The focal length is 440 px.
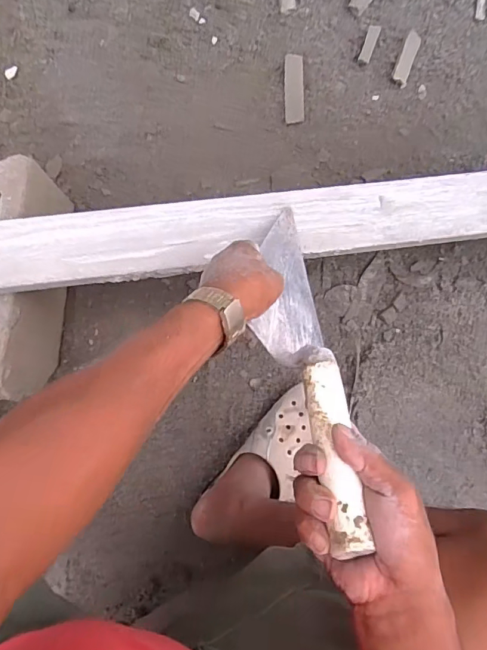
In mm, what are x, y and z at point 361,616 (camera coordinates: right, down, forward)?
(80, 197, 299)

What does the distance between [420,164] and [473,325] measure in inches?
11.23

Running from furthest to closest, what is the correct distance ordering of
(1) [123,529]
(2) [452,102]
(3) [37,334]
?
(2) [452,102] > (1) [123,529] > (3) [37,334]

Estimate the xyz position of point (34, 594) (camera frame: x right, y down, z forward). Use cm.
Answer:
(-20.7, 26.7, 43.9)

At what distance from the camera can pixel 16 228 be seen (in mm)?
507

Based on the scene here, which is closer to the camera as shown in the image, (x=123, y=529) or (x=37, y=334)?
(x=37, y=334)

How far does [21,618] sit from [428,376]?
635 millimetres

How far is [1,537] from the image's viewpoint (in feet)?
0.712

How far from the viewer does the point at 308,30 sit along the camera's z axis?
0.749 metres

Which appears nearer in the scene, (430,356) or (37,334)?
(37,334)

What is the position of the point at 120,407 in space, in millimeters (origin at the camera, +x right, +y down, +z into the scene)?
(-75, 50, 271)

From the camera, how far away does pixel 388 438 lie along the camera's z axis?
0.716 meters

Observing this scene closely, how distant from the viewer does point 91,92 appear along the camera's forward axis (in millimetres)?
720

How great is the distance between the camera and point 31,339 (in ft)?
1.955

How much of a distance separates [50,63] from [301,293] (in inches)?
23.03

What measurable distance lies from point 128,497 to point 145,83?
0.675m

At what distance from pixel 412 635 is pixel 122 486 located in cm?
52.1

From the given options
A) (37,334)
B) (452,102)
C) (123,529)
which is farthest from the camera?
(452,102)

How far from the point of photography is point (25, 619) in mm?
427

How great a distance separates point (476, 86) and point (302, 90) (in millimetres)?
308

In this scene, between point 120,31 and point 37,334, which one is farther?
point 120,31

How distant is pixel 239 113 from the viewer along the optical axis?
2.426 ft

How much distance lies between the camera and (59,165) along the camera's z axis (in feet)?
2.415
